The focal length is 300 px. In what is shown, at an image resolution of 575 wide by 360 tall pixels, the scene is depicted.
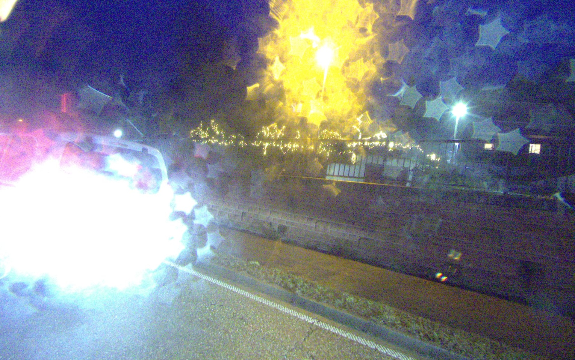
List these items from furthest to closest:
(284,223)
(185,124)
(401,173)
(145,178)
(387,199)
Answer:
(185,124), (401,173), (284,223), (387,199), (145,178)

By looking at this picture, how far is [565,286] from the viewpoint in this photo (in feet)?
16.0

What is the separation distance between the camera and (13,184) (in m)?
3.37

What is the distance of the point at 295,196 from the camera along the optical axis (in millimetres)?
7714

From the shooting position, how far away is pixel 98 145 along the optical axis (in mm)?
3626

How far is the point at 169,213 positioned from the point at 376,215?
431 cm

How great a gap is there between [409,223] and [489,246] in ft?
4.69

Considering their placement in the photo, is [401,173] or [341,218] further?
[401,173]

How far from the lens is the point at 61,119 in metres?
3.37

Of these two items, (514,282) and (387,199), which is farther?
(387,199)

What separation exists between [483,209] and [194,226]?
23.5ft

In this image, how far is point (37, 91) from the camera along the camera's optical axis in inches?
123

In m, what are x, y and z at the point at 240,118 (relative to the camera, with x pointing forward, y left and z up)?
(21.95, 3.63, 5.00)

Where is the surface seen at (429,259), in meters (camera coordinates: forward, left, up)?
(5.94, -2.82, -1.38)

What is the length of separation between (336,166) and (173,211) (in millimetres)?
15503

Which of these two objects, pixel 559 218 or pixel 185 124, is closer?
pixel 559 218

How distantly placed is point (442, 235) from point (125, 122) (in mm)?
5790

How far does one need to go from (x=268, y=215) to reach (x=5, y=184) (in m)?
5.43

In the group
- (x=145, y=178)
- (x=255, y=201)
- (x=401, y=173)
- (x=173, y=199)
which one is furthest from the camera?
(x=401, y=173)

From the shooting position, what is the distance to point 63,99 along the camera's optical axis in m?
3.32

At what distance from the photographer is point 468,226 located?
222 inches

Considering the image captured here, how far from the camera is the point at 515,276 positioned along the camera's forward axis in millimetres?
5208

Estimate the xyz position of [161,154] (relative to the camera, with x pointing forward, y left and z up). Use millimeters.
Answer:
(4424, 1899, 475)
